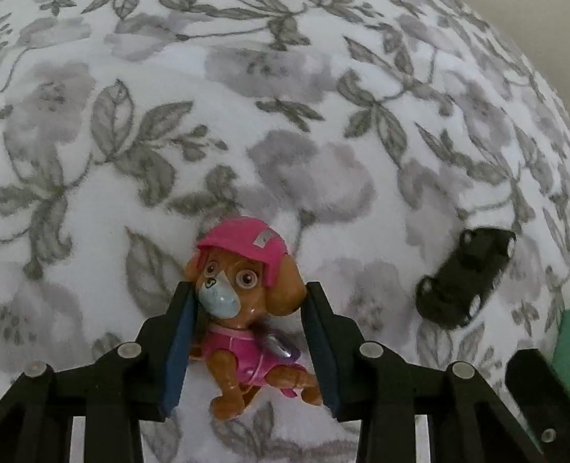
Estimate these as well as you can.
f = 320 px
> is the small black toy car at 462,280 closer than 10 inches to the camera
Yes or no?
Yes.
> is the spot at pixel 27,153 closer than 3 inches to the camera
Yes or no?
No.
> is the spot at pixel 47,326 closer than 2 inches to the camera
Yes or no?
No.
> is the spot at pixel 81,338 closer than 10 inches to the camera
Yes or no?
Yes.
